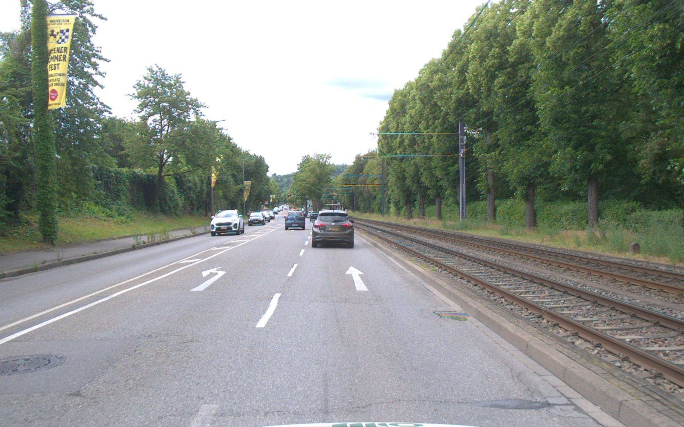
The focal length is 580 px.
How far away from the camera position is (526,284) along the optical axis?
44.0ft

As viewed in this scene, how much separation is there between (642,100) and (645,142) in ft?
6.27

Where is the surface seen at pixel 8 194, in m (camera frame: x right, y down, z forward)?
(-14.24, -0.60, 24.17)

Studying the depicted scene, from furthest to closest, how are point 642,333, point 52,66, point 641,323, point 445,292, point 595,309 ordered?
point 52,66, point 445,292, point 595,309, point 641,323, point 642,333

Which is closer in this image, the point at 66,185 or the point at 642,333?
the point at 642,333

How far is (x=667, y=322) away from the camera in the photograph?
8.41 metres

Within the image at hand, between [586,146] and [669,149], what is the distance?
3.76 meters

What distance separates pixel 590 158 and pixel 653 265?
10.9m

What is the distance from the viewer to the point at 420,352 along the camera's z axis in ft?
20.9

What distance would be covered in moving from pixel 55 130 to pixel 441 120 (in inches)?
1319

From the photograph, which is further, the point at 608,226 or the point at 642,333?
the point at 608,226

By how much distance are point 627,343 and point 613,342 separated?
351 mm

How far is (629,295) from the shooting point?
426 inches

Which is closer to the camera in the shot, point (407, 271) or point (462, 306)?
point (462, 306)

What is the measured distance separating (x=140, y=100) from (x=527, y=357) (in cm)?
4622

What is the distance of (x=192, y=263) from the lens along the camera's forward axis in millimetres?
17028

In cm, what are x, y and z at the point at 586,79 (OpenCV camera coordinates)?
(1107, -575, 2666)

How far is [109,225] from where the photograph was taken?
3457 cm

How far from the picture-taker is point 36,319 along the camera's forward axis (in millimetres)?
8349

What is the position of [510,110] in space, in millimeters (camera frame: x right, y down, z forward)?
(9652, -5633, 34133)

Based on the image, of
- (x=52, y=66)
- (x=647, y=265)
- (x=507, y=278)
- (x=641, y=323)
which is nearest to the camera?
(x=641, y=323)

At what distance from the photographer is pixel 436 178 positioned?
57.7 m

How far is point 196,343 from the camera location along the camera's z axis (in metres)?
6.67
